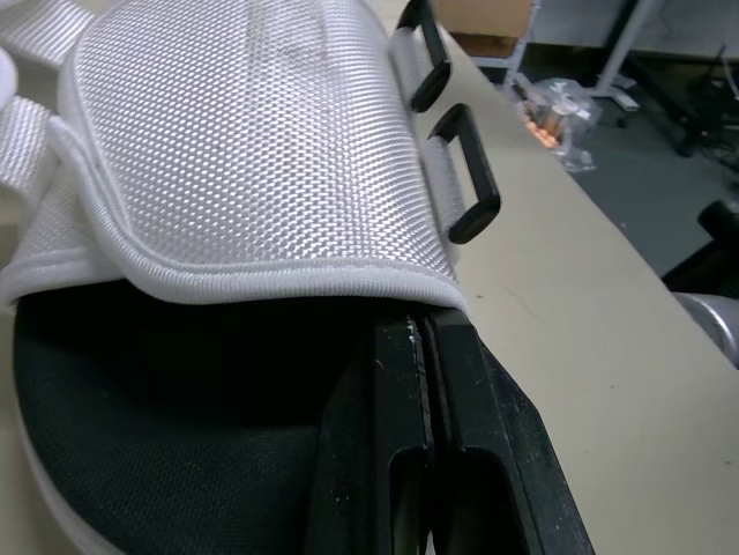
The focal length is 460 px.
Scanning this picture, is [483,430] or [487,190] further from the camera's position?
[487,190]

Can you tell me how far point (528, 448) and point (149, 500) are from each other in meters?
0.064

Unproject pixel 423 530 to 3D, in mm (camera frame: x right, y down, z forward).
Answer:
(6, 34, 61)

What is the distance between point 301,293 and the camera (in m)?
0.073

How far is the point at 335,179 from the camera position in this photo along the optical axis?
8.7 centimetres

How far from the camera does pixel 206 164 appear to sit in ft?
0.284

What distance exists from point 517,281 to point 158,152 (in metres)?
0.119

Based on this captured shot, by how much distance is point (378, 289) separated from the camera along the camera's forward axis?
0.075m

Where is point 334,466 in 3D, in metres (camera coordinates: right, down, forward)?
(-0.005, 0.024, 0.058)

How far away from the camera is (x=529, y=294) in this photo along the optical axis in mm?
156

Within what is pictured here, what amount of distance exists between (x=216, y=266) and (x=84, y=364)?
47 millimetres

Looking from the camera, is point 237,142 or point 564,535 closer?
point 564,535

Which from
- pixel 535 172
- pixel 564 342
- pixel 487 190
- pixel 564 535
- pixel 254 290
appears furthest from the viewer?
pixel 535 172

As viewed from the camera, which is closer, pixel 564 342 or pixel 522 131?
pixel 564 342

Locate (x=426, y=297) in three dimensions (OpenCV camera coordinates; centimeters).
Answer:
(0.9, 0.3, 7.9)

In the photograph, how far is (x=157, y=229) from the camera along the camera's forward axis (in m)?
0.081

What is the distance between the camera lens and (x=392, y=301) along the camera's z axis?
0.273 feet

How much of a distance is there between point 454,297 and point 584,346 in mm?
82

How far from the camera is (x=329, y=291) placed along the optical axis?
7.4 cm

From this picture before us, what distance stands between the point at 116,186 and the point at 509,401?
0.082 meters

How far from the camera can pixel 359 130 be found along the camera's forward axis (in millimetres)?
97

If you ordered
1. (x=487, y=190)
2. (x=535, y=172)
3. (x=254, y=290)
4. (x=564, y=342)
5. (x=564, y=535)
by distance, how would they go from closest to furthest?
(x=564, y=535) → (x=254, y=290) → (x=487, y=190) → (x=564, y=342) → (x=535, y=172)

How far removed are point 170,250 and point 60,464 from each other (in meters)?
0.044
